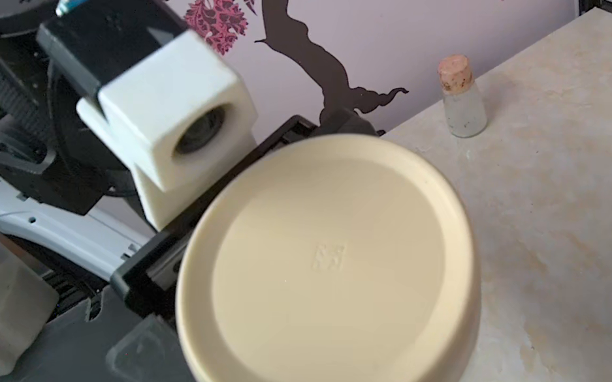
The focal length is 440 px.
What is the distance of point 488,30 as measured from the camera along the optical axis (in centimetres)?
75.6

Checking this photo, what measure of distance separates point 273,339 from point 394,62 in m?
0.709

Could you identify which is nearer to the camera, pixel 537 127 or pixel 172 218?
pixel 172 218

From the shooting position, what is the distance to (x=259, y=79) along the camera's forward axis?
2.397 ft

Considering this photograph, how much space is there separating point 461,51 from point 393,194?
0.739m

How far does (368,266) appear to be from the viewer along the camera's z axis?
115 mm

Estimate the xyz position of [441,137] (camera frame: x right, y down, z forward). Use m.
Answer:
(0.224, -0.083, 0.689)

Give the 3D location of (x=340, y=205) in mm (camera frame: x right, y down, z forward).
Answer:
(11, 4, 127)

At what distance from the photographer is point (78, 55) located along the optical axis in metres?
0.129

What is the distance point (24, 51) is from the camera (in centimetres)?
21.5

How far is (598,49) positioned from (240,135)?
74.5 centimetres

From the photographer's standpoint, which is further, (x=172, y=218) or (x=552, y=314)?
(x=552, y=314)

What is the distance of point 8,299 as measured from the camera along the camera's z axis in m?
0.797

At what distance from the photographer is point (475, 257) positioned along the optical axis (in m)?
0.107

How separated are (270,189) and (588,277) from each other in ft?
1.462

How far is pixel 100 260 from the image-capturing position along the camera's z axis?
0.483m

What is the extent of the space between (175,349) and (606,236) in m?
0.483

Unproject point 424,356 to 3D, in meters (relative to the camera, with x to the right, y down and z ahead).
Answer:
(0.028, 0.036, 0.099)

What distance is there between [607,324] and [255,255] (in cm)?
43.0

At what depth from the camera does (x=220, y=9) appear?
2.187ft

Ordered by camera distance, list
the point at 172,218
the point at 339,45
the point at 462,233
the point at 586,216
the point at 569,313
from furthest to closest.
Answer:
1. the point at 339,45
2. the point at 586,216
3. the point at 569,313
4. the point at 172,218
5. the point at 462,233

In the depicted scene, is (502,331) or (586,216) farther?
(586,216)

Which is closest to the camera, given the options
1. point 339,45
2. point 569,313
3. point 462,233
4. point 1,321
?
point 462,233
